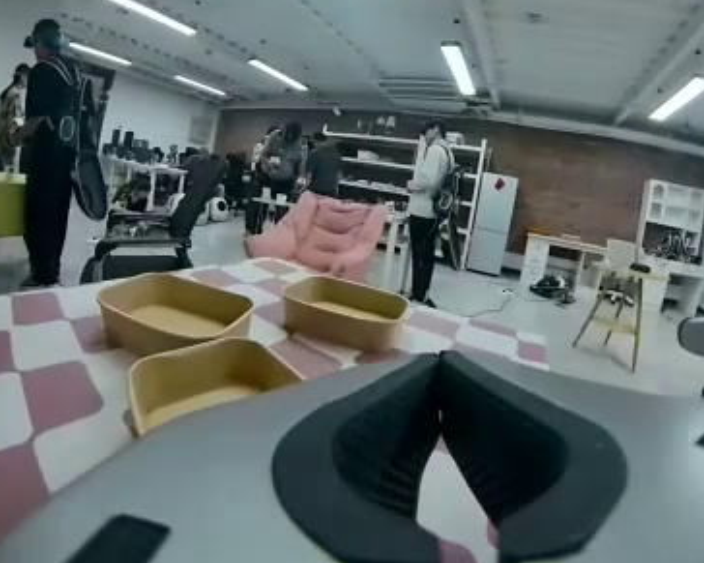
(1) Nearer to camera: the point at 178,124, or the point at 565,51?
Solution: The point at 565,51
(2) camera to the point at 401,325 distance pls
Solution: 0.39 metres
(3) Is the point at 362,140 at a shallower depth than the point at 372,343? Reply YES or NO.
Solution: NO
